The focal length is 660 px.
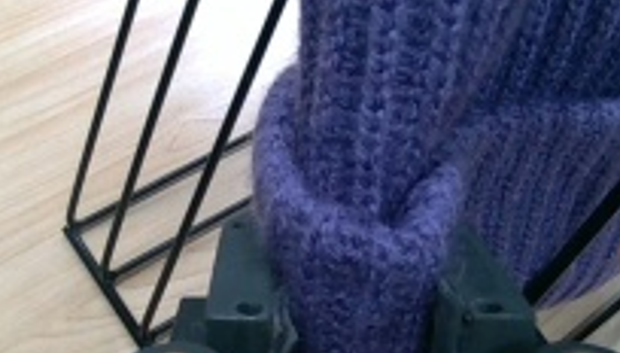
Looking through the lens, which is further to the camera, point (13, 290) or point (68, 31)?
point (68, 31)

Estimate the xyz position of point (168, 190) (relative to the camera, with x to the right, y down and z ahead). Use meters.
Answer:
(-0.061, 0.006, 0.280)

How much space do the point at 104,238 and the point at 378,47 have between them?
212 millimetres

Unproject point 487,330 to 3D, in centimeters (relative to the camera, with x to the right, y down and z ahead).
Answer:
(2.0, 1.7, 7.3)

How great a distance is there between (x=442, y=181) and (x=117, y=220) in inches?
7.32

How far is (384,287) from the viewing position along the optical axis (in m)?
0.08

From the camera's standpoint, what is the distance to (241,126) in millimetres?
305

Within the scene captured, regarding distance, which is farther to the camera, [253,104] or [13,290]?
[253,104]

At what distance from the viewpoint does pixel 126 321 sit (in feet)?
0.78

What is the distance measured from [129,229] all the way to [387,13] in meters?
0.21

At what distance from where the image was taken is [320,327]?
0.08m

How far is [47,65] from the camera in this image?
32.8cm

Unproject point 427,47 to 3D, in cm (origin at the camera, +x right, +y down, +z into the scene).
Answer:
(1.3, -1.4, 7.4)

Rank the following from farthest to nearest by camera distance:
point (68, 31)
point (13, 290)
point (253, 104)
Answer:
point (68, 31) → point (253, 104) → point (13, 290)

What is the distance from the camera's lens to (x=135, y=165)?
0.24 m

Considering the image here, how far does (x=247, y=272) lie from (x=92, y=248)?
7.57 inches

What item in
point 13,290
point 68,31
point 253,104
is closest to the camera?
point 13,290

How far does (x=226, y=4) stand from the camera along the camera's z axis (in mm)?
367

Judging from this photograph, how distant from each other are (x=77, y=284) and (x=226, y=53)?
146 mm

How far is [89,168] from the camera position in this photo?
285 mm

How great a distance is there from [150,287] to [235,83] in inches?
4.65

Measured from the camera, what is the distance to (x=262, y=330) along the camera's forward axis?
0.243 ft
